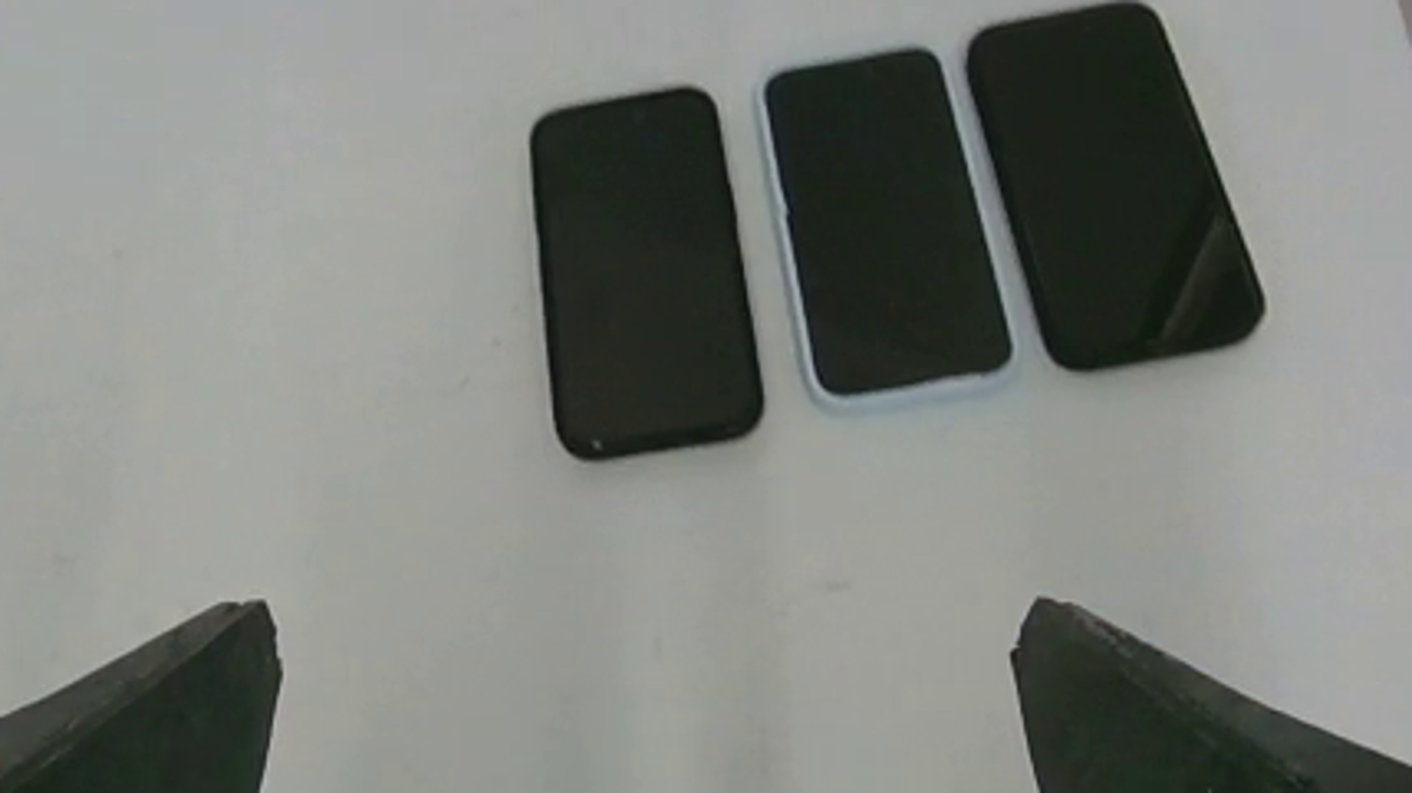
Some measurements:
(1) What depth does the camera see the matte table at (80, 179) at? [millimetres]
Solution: About 538 millimetres.
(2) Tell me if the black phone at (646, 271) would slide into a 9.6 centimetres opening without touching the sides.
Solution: Yes.
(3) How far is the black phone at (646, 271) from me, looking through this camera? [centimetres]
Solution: About 47.8 centimetres.
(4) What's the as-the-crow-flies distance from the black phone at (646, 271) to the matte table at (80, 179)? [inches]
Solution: About 9.9 inches.
